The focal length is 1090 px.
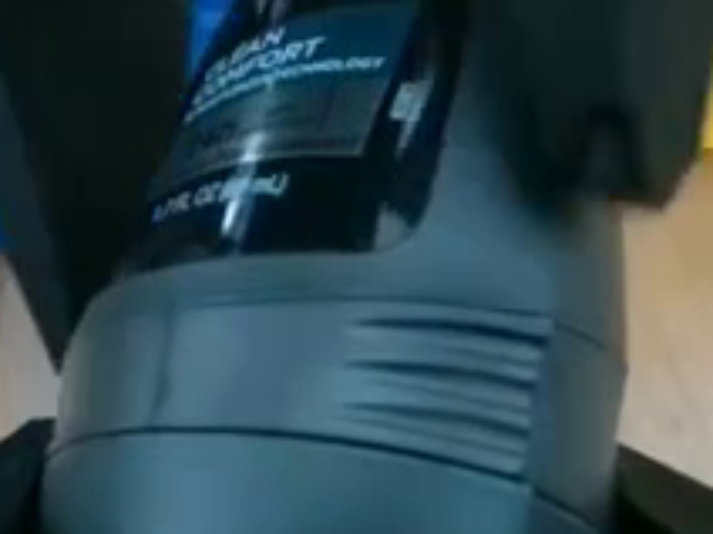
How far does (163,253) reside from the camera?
0.274 ft

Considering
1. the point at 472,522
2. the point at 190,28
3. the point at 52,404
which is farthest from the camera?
the point at 52,404

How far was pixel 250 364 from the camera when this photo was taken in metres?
0.075

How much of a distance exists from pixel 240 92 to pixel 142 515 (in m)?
0.036

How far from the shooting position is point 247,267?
7.8cm

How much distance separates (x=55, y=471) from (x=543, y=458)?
1.44 inches

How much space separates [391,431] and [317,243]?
0.047 feet

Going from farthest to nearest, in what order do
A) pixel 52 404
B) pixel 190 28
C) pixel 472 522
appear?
pixel 52 404
pixel 190 28
pixel 472 522

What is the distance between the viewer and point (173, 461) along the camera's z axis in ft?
0.242

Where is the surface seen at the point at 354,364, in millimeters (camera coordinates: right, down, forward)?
(0, 6, 73)

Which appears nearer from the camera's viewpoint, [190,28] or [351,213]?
[351,213]

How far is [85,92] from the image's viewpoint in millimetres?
120

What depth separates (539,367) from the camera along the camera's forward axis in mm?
76

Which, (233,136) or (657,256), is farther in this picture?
(657,256)

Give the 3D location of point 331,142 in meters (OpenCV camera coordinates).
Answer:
(-0.002, -0.009, 0.082)

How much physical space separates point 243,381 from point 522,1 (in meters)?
0.032

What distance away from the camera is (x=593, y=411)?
8.0 cm

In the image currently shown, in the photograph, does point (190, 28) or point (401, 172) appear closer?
point (401, 172)

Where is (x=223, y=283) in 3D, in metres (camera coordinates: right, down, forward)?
(-0.010, 0.001, 0.078)

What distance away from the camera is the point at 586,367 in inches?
3.13

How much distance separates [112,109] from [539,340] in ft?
0.217

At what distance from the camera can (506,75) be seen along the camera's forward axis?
0.275ft

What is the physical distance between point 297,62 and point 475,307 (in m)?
0.026
